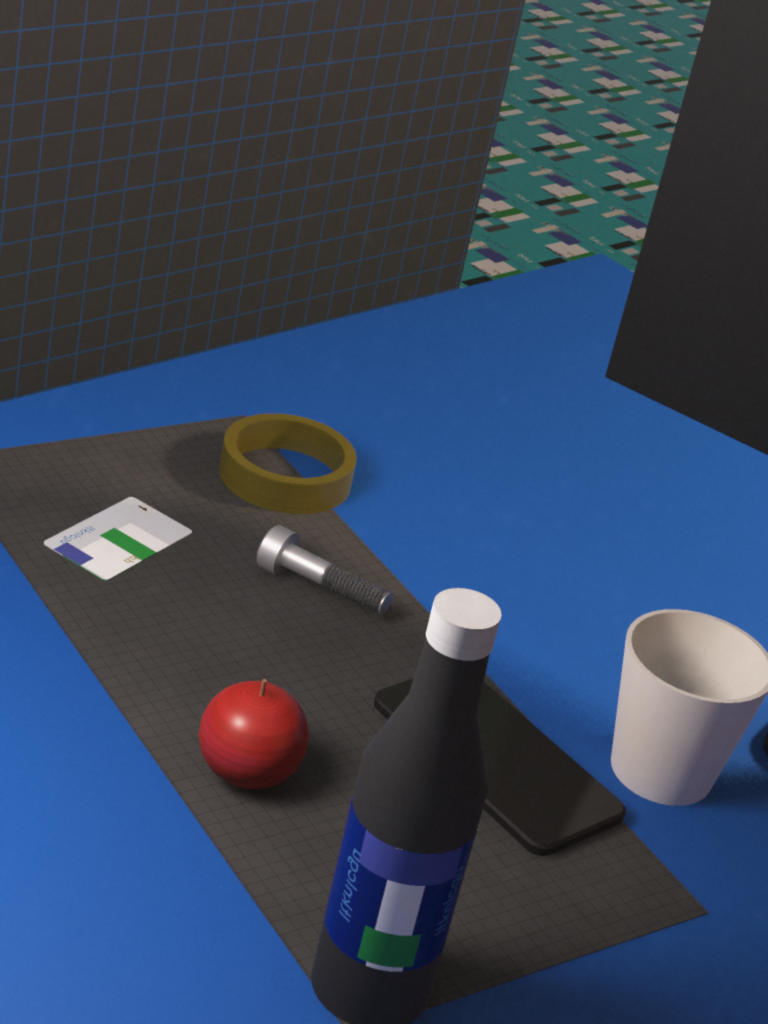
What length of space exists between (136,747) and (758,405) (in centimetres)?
42.9

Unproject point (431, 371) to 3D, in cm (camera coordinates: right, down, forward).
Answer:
(3.7, -11.0, 153.8)

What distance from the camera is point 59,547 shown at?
1.238 metres

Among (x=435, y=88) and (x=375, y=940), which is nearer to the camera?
(x=375, y=940)

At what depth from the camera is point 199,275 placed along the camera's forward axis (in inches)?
66.69

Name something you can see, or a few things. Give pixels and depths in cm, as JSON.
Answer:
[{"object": "card", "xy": [117, 538], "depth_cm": 125.9}, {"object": "bolt", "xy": [316, 569], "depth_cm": 123.8}]

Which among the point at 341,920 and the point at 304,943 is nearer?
the point at 341,920

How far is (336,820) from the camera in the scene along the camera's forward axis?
107.2 centimetres

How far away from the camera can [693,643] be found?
116.0 centimetres

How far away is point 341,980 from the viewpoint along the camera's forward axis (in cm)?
94.0

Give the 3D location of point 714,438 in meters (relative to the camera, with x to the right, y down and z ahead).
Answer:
(0.258, -0.057, 1.532)

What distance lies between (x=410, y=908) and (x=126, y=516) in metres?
0.454

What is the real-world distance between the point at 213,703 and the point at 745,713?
0.973 feet

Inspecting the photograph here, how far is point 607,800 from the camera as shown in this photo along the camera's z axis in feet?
3.664

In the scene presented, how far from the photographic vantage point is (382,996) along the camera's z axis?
937 mm

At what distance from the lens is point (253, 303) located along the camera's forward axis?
1.760 metres

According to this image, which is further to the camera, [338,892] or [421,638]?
[421,638]

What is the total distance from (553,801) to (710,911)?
0.347ft
